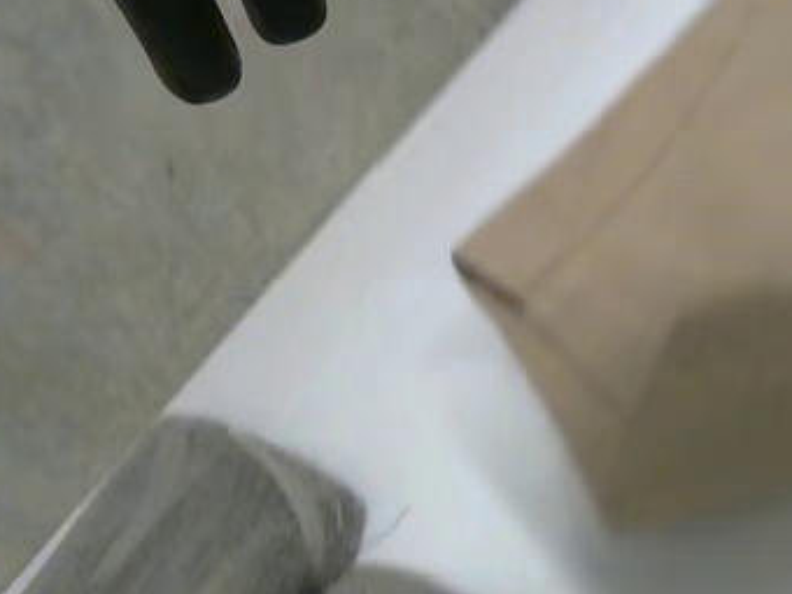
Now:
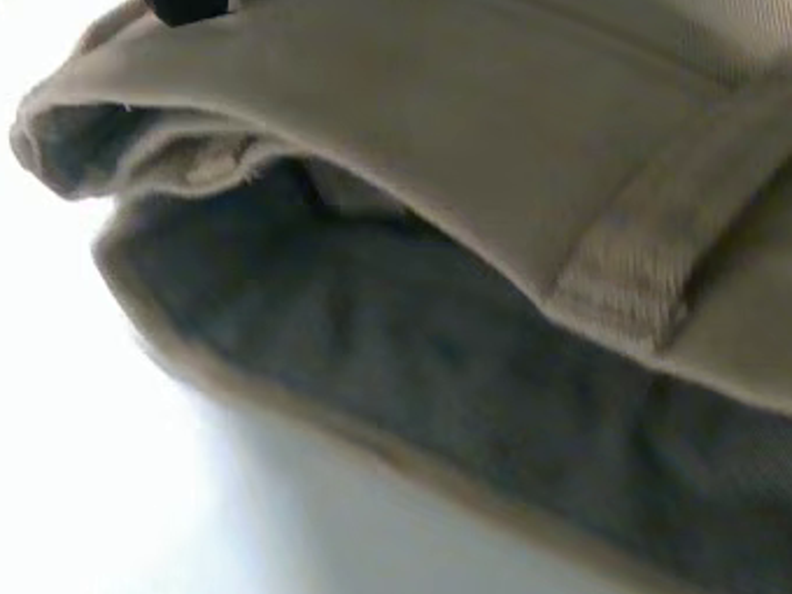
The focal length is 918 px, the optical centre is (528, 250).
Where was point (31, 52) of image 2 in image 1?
[634, 45]
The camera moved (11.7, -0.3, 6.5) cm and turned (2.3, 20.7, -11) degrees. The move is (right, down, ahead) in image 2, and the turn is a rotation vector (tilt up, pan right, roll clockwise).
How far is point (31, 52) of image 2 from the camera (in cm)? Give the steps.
Same point in image 1: (634, 45)
Lens distortion: small
Corrected for the turn = (634, 45) rotated by (-2.3, -20.7, 11) degrees = (334, 72)
Shift in x = 334 - 31 = 303 px
Pixels from centre = 334 - 528 = -194 px
Depth = (focal length * move right - pixels from centre * move ahead) / shift = (918 * 11.7 - (-194) * 6.5) / 303 = (10740.6 - (-1261)) / 303 = 12001.6 / 303 = 39.6 cm
